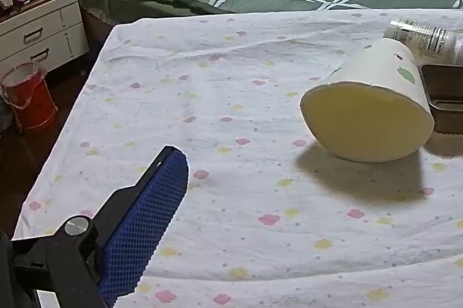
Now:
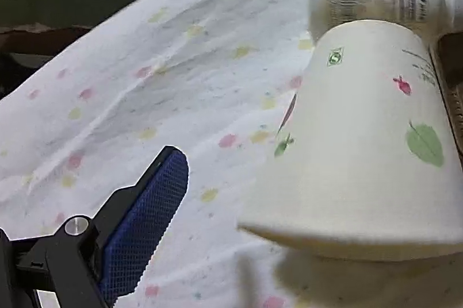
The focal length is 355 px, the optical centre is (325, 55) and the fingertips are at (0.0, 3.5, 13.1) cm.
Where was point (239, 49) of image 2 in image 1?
[340, 48]
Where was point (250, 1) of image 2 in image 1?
[355, 33]
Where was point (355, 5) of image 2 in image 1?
[407, 36]
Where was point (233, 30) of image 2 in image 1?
[340, 40]
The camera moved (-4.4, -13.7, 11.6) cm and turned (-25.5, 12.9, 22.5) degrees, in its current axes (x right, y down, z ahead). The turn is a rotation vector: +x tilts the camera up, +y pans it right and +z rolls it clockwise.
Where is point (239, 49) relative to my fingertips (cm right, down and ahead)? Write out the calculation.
Same point in image 1: (340, 48)
Lens distortion: small
With the camera's turn undone = (340, 48) rotated by (25.5, -12.9, -22.5) degrees = (218, -110)
Disparity in y = -110 - 49 = -159 px
Pixels from centre = -110 - 55 = -165 px
Depth = (focal length * move down - pixels from centre * move ahead) / disparity = (355 * (-13.7) - (-165) * 11.6) / (-159) = (-4863.5 - (-1914)) / (-159) = -2949.5 / (-159) = 18.6 cm
Right of the camera = (x - centre x) * depth / focal length = (239 - 325) * 18.6 / 355 = -4.5 cm
Down from the camera = (y - centre y) * depth / focal length = (49 - 55) * 18.6 / 355 = -0.3 cm
Offset = (right, down, depth) - fingertips = (-4.5, -0.3, 18.6) - (0.0, 3.5, 13.1) = (-4.5, -3.8, 5.5) cm
Would the fingertips close on that exact spot? no
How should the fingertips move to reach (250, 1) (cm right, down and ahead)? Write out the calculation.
Same point in image 1: (355, 33)
Lens distortion: small
With the camera's turn undone = (355, 33) rotated by (25.5, -12.9, -22.5) degrees = (227, -134)
Disparity in y = -134 - 1 = -135 px
Pixels from centre = -134 - 55 = -189 px
Depth = (focal length * move down - pixels from centre * move ahead) / disparity = (355 * (-13.7) - (-189) * 11.6) / (-135) = (-4863.5 - (-2192.4)) / (-135) = -2671.1 / (-135) = 19.8 cm
Right of the camera = (x - centre x) * depth / focal length = (250 - 325) * 19.8 / 355 = -4.2 cm
Down from the camera = (y - centre y) * depth / focal length = (1 - 55) * 19.8 / 355 = -3.0 cm
Offset = (right, down, depth) - fingertips = (-4.2, -3.0, 19.8) - (0.0, 3.5, 13.1) = (-4.2, -6.5, 6.7) cm
Would the fingertips close on that exact spot? no
